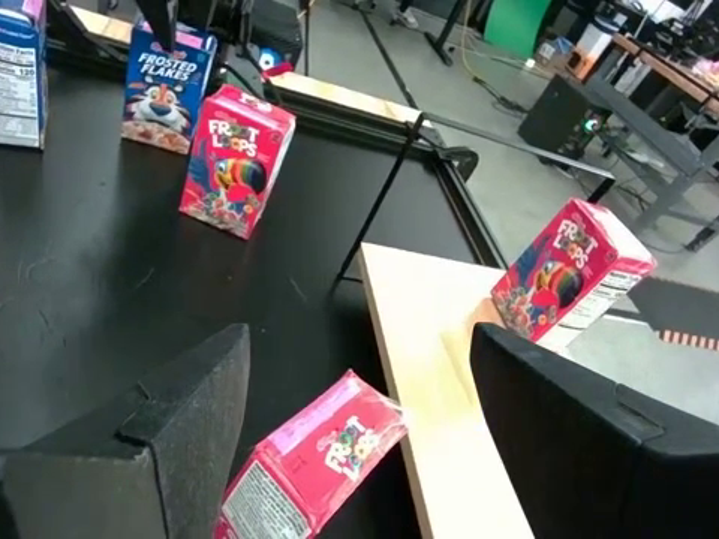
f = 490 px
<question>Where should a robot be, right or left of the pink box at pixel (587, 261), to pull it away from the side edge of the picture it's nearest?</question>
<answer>Left</answer>
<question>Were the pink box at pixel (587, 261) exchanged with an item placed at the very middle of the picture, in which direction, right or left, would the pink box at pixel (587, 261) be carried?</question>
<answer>Left</answer>
